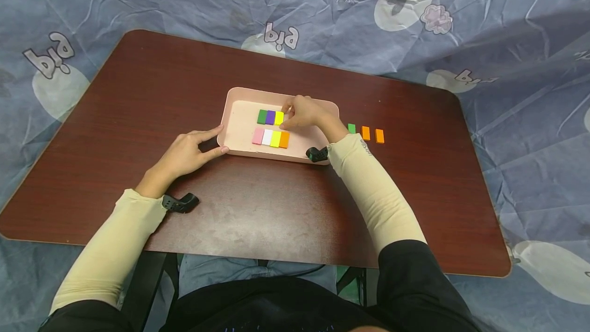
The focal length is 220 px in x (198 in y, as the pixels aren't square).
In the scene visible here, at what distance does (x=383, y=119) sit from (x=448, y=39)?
24.4 centimetres

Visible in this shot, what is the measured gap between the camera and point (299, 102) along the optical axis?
470 mm

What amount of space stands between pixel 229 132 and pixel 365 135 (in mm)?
342

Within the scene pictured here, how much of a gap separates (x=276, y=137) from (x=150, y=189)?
0.277 metres

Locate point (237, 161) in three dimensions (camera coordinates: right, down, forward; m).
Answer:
(-0.127, -0.012, 0.484)

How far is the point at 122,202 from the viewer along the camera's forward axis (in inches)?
13.56

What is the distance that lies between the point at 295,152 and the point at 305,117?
3.76 inches

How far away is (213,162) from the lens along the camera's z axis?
0.469 metres

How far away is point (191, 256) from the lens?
1.813ft

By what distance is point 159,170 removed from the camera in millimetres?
378

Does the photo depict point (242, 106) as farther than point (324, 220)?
Yes

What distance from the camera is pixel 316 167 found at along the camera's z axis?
522 mm

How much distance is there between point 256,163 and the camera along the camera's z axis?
19.36 inches

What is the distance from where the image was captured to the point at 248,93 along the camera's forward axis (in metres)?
0.538

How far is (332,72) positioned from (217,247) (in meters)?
0.645

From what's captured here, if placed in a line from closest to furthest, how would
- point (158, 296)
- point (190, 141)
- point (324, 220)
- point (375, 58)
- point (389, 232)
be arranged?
point (389, 232), point (190, 141), point (324, 220), point (375, 58), point (158, 296)

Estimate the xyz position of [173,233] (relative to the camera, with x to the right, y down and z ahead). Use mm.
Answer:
(-223, 136, 398)

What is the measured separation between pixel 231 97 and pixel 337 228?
0.417 meters

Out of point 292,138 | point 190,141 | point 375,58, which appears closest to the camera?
point 190,141

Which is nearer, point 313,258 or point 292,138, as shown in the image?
point 313,258

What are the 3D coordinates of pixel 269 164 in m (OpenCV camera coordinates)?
(-0.059, -0.004, 0.496)

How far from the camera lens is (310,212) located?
0.465 metres

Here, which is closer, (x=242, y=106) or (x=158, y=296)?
(x=242, y=106)
